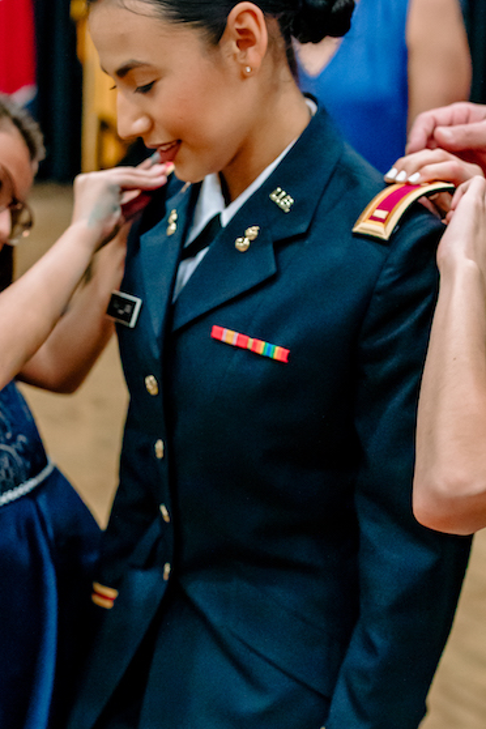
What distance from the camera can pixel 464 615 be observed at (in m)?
3.46

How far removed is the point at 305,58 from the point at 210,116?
115 centimetres

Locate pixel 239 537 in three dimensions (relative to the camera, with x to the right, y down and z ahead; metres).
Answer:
(0.00, 0.19, 1.49)

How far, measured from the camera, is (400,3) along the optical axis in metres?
2.47

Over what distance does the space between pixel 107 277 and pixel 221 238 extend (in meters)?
0.29

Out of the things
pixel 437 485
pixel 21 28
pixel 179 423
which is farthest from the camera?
pixel 21 28

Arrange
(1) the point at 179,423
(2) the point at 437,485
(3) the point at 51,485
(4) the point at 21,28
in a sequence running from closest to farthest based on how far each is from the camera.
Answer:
(2) the point at 437,485 → (1) the point at 179,423 → (3) the point at 51,485 → (4) the point at 21,28

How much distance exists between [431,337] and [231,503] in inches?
12.4

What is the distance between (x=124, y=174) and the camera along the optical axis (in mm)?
1642

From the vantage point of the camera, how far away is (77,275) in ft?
5.18

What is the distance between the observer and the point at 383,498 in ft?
4.57

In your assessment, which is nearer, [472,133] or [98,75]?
[472,133]

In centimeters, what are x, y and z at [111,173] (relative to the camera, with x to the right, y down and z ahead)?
(-16, -23, 166)

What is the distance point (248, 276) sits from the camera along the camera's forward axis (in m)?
1.44

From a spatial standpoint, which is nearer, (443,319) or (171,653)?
(443,319)

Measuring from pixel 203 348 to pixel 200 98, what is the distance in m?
0.26

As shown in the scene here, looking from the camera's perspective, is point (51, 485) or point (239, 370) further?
point (51, 485)

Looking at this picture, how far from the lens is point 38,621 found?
1.76 metres

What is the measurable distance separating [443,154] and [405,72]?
3.51ft

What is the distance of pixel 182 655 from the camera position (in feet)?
5.04

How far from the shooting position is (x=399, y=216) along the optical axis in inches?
55.2

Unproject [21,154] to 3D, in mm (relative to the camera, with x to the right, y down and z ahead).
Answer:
(-281, -265, 1743)

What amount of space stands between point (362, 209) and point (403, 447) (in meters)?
0.26
